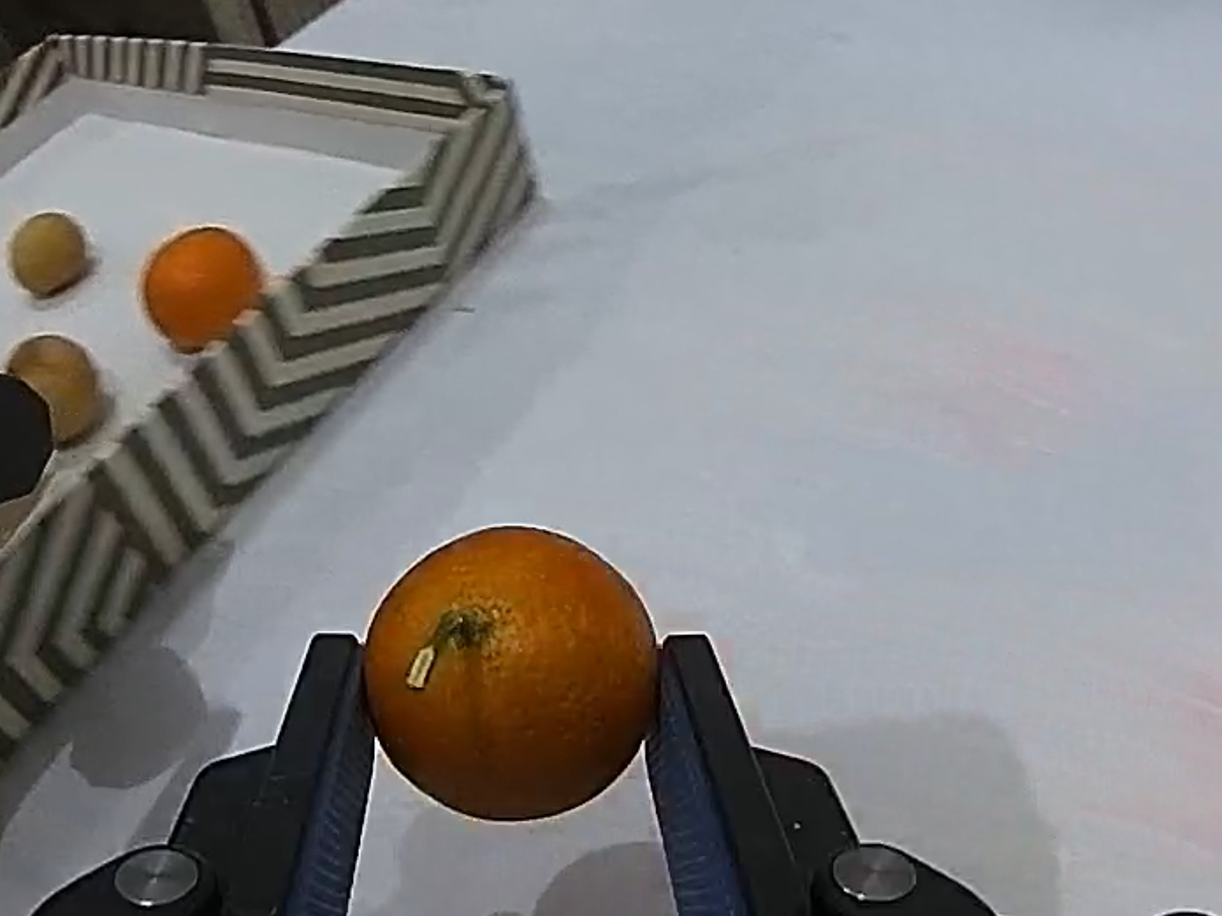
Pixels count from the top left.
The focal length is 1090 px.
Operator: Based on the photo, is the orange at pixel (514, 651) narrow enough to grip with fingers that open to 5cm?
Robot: Yes.
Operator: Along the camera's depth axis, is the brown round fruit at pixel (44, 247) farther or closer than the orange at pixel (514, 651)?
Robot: Farther.
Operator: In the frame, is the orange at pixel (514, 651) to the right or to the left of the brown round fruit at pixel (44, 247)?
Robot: Right.
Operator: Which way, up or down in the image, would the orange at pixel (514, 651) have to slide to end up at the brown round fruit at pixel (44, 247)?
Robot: Up.
